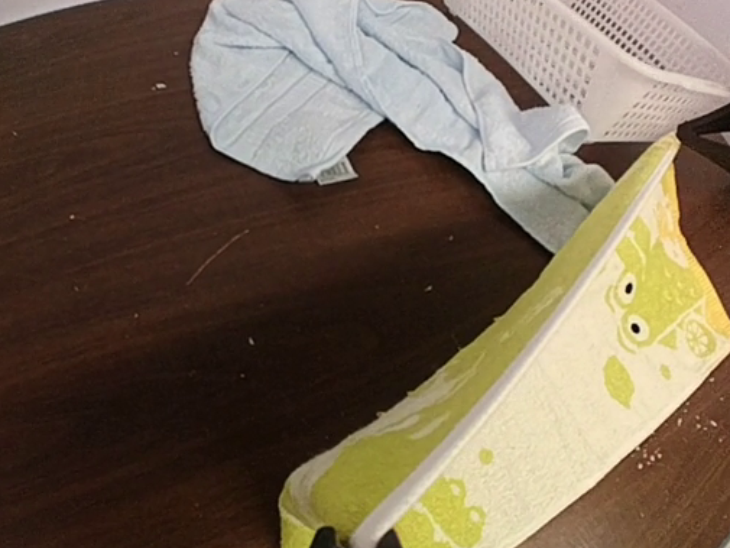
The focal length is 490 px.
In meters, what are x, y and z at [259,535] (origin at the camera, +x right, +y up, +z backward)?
(-0.054, -0.135, -0.223)

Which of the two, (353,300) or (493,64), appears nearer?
(353,300)

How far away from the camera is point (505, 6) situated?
40.7 centimetres

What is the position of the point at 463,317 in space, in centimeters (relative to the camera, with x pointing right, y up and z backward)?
(6.5, -2.9, -31.8)

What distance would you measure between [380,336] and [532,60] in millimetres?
299

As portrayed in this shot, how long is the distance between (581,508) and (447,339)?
0.14 meters

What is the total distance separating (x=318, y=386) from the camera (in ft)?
0.89

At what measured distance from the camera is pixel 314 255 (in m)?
0.31

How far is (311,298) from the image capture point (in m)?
0.30

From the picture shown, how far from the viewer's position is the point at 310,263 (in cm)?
31.1

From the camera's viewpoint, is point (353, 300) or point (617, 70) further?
point (617, 70)

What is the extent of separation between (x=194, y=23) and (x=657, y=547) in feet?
1.94

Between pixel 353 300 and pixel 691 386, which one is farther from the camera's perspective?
pixel 691 386

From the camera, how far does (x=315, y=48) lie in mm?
397

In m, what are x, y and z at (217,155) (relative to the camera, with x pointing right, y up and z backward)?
(-0.107, 0.087, -0.337)

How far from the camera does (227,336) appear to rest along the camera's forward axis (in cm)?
27.4

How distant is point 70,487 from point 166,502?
2.18 inches

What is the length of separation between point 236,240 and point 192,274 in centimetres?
3.7

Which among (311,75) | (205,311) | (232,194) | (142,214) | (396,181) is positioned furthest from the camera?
(311,75)

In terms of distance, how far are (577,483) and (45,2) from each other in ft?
2.17

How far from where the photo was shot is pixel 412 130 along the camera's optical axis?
0.38 m

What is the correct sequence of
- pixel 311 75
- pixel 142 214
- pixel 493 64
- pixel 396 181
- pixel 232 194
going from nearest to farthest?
pixel 142 214, pixel 232 194, pixel 396 181, pixel 311 75, pixel 493 64

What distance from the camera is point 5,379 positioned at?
8.84 inches
